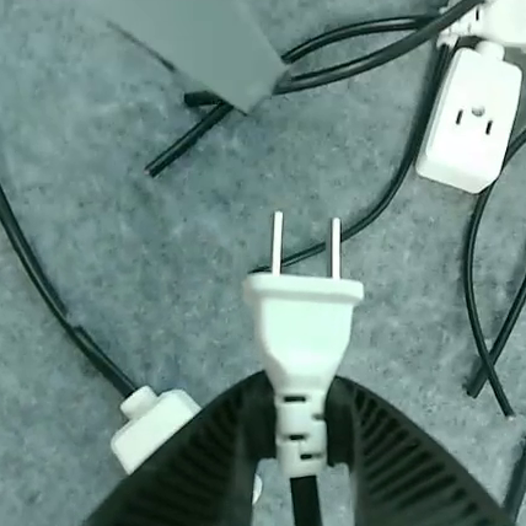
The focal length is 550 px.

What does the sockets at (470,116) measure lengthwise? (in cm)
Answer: 5.0 centimeters.
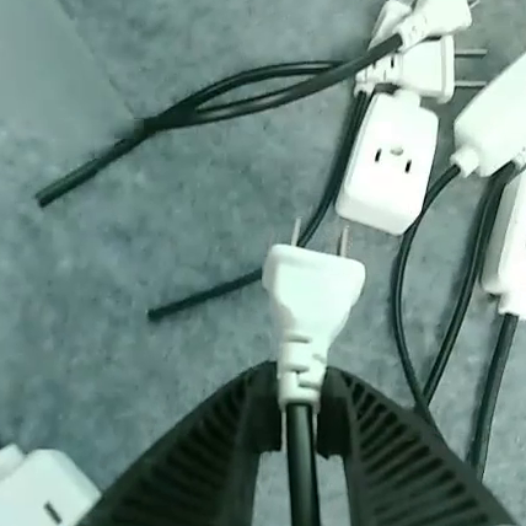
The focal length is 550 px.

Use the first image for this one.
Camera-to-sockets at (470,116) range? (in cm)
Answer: 20.8 centimeters.
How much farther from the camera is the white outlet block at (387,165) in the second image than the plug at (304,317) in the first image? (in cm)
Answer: 8.9 centimeters.
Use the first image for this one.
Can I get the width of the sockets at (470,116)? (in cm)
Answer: 3.1 centimeters.
